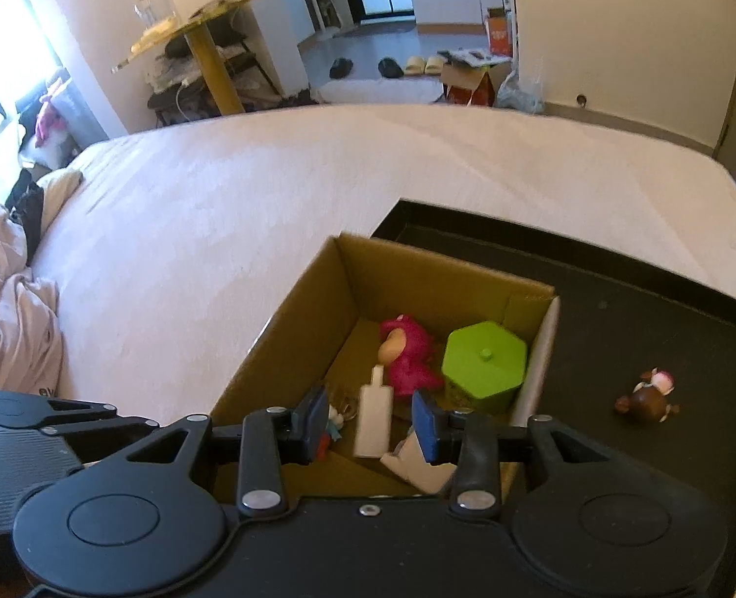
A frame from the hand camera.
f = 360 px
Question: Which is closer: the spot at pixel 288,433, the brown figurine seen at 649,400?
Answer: The spot at pixel 288,433 is in front.

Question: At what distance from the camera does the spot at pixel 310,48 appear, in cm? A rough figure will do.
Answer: That's 226 cm.

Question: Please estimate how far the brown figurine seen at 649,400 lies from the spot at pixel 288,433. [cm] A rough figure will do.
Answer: Around 25 cm, point to point.

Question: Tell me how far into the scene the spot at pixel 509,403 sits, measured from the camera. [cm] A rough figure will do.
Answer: Maybe 22 cm.

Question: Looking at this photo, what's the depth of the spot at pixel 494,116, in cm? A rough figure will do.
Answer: Close to 47 cm.

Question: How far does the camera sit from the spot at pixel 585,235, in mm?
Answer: Roughly 319 mm.

